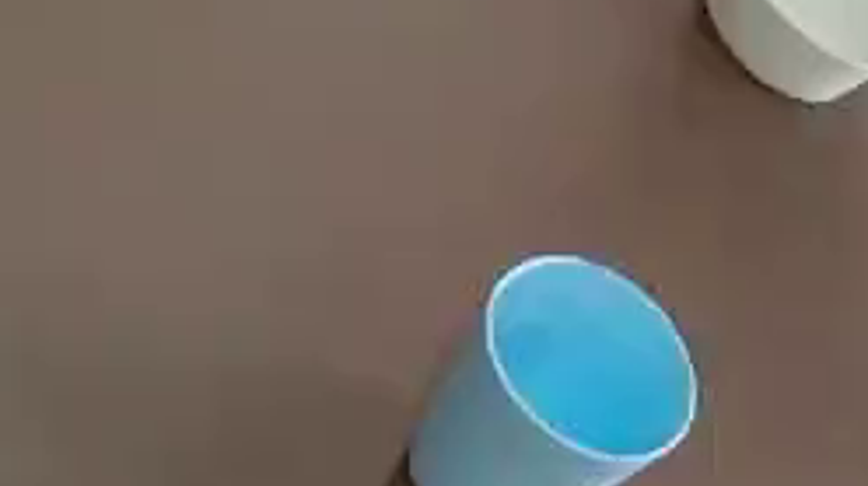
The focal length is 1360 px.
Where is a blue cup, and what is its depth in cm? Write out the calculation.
Pixel: (572, 393)
Endpoints: (415, 476), (663, 311)
Apparent size = sqrt((663 - 415)**2 + (476 - 311)**2) = 298 px
Actual size ~ 10.0 cm
Distance from the camera = focal length * actual size / apparent size = 1360 * 10.0 / 298 = 45.6 cm
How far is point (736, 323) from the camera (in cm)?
61.2
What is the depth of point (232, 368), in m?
0.45
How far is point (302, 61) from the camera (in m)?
0.55
